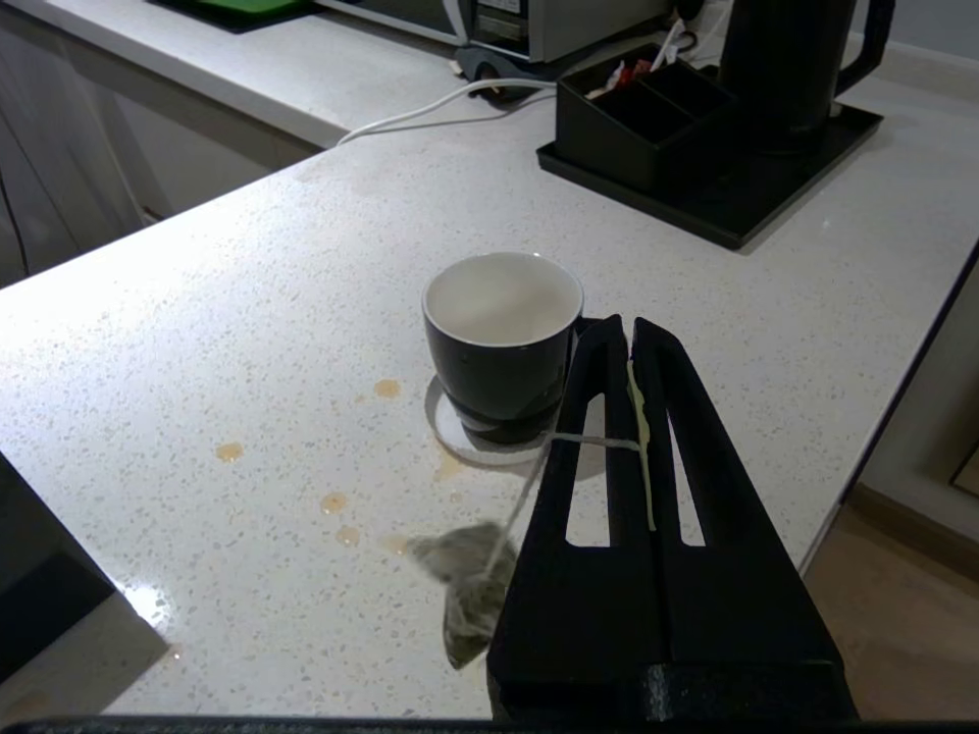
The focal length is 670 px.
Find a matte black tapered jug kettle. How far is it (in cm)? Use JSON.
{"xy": [785, 74], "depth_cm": 66.9}
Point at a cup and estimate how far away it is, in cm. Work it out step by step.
Pixel: (504, 299)
Endpoints: (472, 433), (513, 253)
Size in the image = sqrt((513 - 472)^2 + (433 - 253)^2) = 185 px
Physical size ≈ 11.4 cm
Depth = focal length * physical size / size in the image = 670 * 11.4 / 185 = 41.3 cm
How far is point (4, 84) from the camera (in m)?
1.430
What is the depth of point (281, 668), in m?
0.321
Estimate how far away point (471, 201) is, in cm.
63.4
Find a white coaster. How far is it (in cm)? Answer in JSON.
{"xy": [481, 452], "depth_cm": 42.1}
